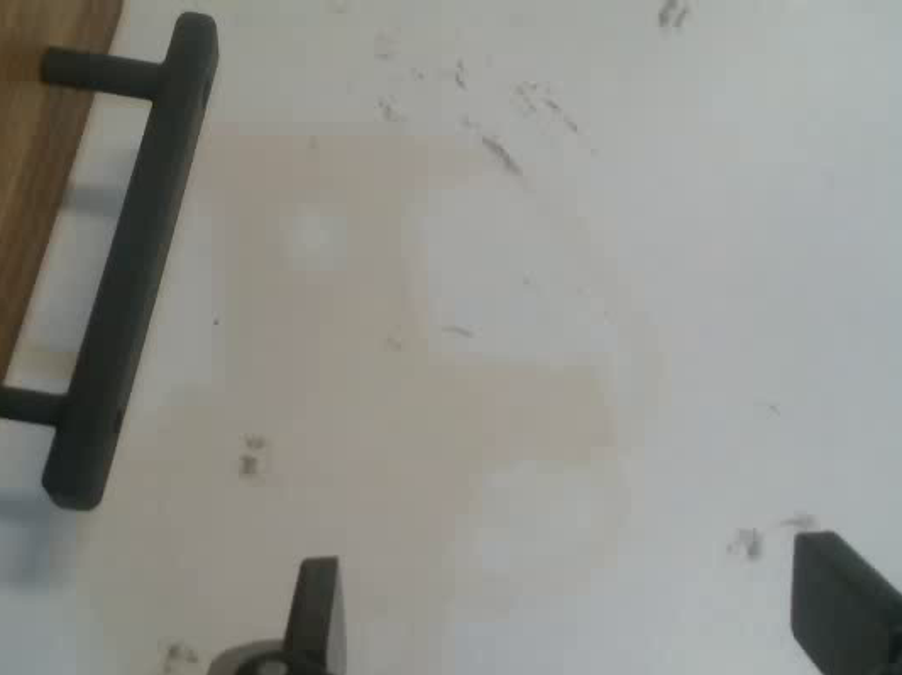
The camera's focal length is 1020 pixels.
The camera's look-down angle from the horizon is 62°.
